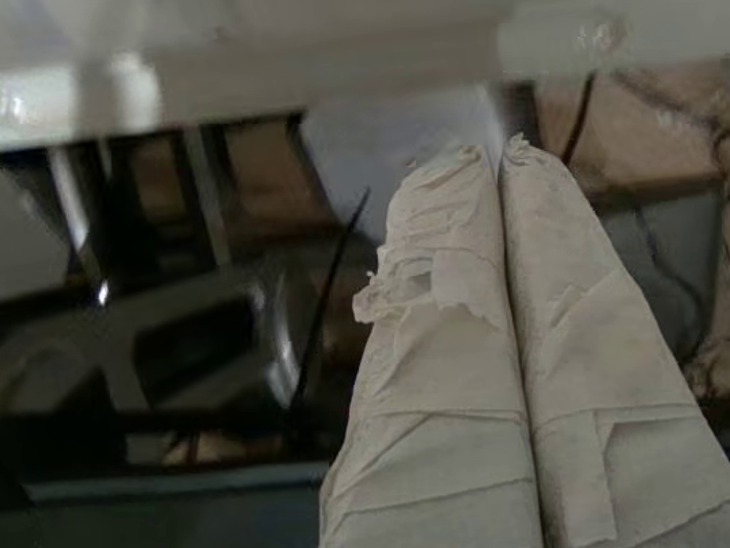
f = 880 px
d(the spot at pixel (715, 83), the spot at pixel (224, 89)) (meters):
0.877
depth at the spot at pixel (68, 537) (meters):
0.216
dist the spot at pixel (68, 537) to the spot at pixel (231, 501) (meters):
0.044
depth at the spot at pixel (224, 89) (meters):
0.157
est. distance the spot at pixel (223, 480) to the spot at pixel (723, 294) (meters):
1.101
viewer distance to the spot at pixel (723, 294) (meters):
1.173
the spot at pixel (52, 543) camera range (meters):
0.218
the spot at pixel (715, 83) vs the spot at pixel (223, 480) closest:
spot at pixel (223, 480)
